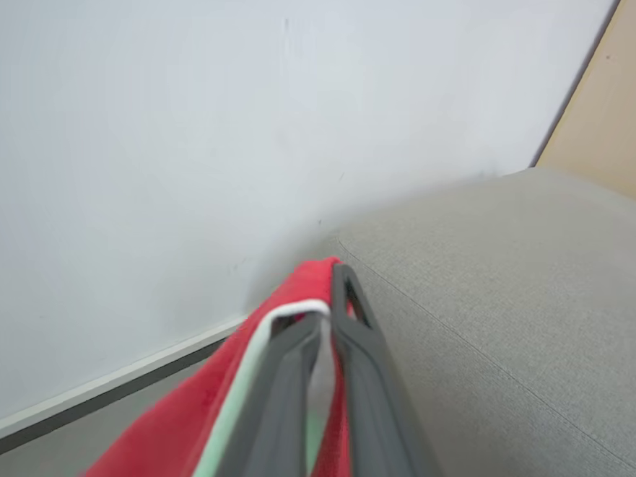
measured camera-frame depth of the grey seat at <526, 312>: 46.2 cm
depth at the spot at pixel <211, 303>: 63.8 cm
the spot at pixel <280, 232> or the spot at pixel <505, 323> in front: the spot at pixel <505, 323>
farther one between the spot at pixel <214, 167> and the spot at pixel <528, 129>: the spot at pixel <528, 129>
